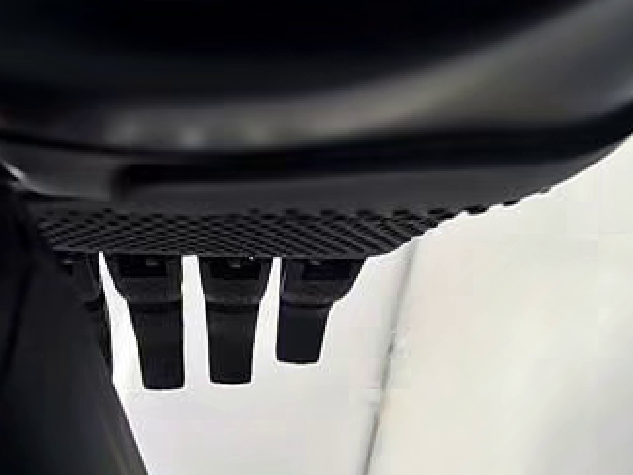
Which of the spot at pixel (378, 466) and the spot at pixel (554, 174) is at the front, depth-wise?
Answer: The spot at pixel (554, 174).
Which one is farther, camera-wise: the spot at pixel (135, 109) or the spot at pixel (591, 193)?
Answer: The spot at pixel (591, 193).
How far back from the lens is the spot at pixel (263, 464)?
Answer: 22.0 inches.
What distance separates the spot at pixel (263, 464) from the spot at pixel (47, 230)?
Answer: 21.0 inches.
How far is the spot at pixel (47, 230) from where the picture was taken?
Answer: 3.0 inches.
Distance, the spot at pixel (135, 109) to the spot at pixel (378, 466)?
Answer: 21.5 inches.
